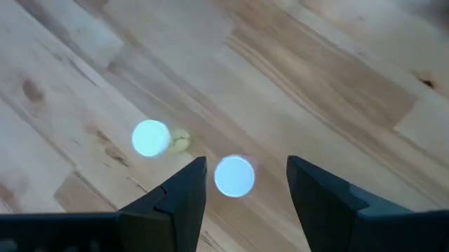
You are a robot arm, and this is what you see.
The approach depth from the fingertips to the white cap at [150, 138] is about 2.1 inches.
The arm's lateral step to align the jaws with the white cap at [150, 138] is 2.6 inches left.
